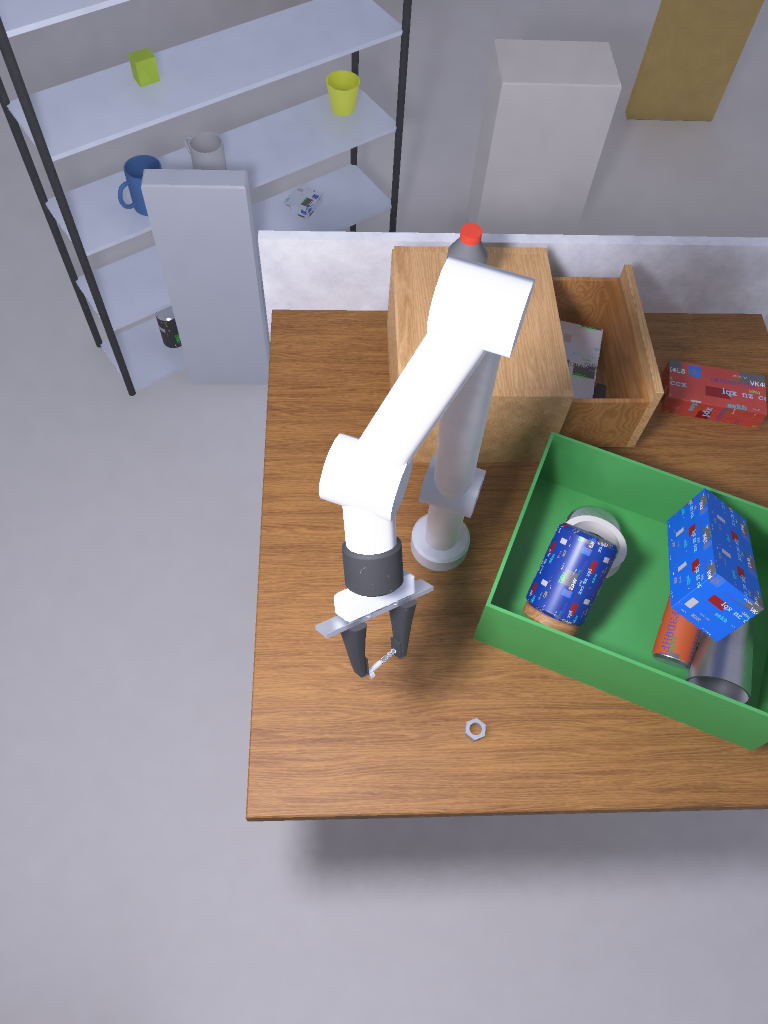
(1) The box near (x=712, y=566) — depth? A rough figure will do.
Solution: About 96 centimetres.
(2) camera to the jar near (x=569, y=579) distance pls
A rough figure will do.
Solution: About 105 centimetres.
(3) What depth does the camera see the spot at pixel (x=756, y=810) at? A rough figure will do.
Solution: About 178 centimetres.
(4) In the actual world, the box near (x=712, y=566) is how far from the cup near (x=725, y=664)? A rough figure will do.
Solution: About 16 centimetres.
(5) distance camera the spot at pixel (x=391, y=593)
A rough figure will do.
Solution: About 82 centimetres.
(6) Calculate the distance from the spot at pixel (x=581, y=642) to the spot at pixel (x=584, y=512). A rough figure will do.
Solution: About 26 centimetres.
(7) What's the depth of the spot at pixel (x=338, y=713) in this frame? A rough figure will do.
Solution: About 109 centimetres.
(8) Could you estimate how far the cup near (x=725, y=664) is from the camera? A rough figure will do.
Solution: About 104 centimetres.
